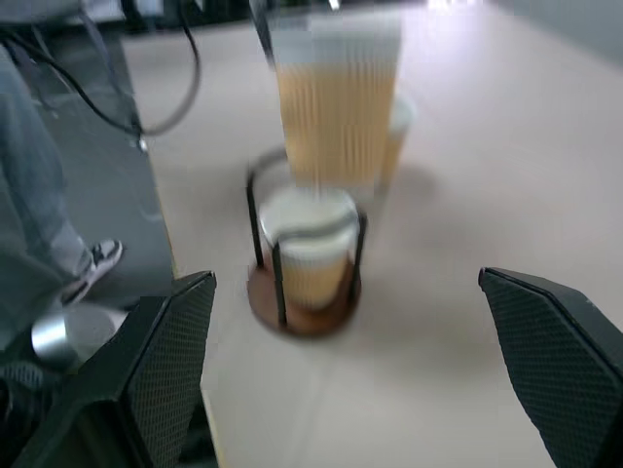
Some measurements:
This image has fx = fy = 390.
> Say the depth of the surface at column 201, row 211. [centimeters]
41.0 centimeters.
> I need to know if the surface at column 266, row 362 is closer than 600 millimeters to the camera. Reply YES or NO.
YES.
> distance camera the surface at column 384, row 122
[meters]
0.217 meters.
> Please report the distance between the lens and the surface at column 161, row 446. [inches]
2.6 inches.
